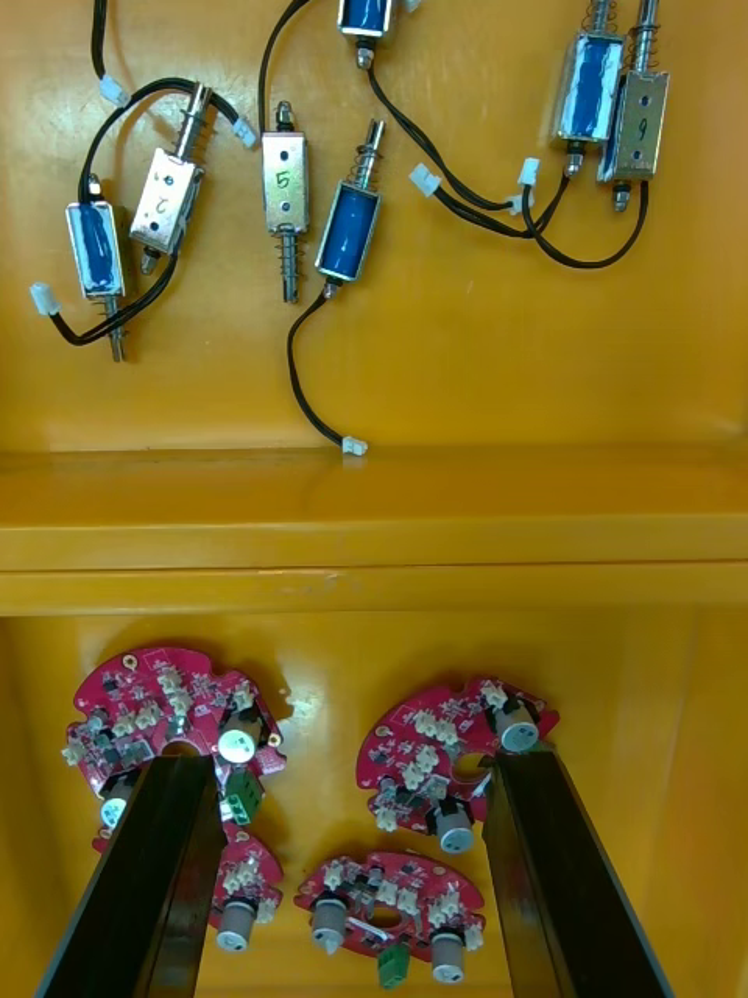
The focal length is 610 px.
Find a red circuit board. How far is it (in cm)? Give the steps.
Location: (435, 895)
Endpoints: (296, 897), (475, 912)
Size in pixels = sqrt((475 - 296)^2 + (912 - 897)^2) = 180 px
Actual size ≈ 8.9 cm
Distance from the camera = focal length * actual size / size in pixels = 610 * 8.9 / 180 = 30.2 cm
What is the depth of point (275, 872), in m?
0.29
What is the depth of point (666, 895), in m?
0.29
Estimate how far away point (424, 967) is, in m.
0.33
